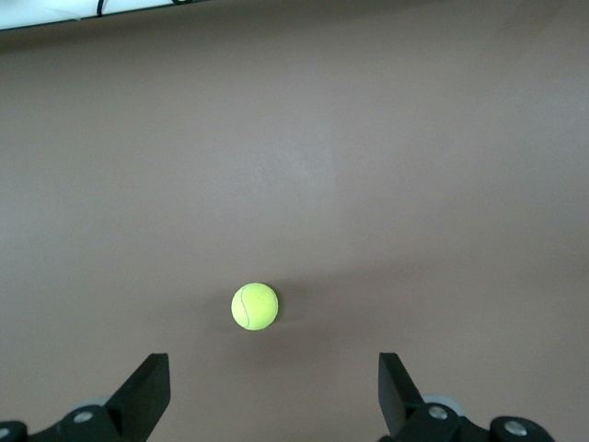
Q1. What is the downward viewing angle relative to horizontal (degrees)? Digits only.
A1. 89

